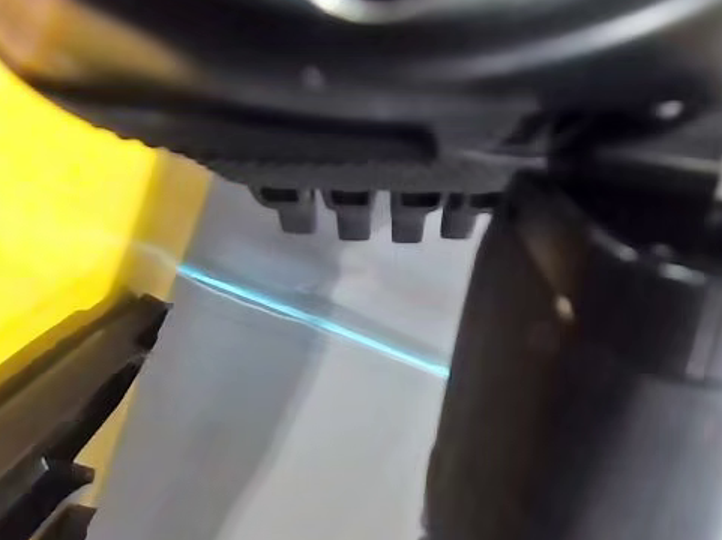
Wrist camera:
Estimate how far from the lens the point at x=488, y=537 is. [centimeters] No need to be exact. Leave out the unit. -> 6
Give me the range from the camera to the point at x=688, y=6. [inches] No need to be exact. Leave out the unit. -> 2
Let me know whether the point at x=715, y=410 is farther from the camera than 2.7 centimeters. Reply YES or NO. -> YES.
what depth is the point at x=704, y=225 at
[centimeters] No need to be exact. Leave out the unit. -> 5
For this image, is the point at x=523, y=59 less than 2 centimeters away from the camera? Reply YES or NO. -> NO.
